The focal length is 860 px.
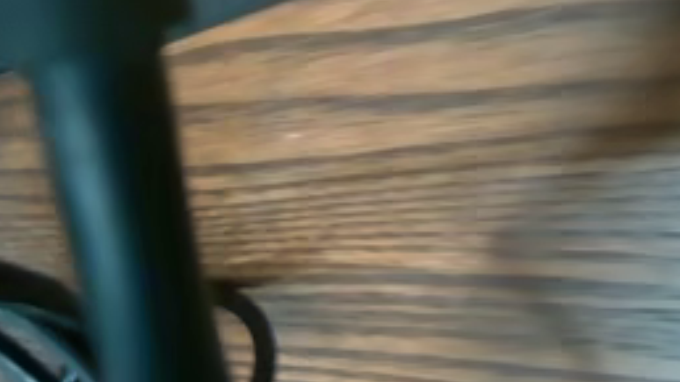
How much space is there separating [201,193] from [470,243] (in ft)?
0.168

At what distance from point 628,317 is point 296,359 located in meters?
0.068

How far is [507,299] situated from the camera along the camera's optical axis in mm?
124

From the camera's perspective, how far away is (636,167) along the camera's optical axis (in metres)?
0.102

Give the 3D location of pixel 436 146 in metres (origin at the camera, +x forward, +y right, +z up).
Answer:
(0.117, 0.013, 0.006)

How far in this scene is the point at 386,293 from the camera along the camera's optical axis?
13.7 centimetres

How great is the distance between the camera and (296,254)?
144 mm

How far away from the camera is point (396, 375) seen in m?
0.147

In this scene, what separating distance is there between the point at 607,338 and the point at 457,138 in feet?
0.115

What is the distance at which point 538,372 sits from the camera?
0.419 ft

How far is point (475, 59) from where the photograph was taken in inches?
4.19

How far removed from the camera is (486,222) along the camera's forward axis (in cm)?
11.9

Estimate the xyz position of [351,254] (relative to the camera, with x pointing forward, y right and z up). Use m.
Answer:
(0.137, 0.002, -0.010)

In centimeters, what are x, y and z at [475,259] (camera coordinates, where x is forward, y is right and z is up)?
(12.3, 2.0, -1.0)

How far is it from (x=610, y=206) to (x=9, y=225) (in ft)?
0.457

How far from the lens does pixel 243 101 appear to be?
0.133 m
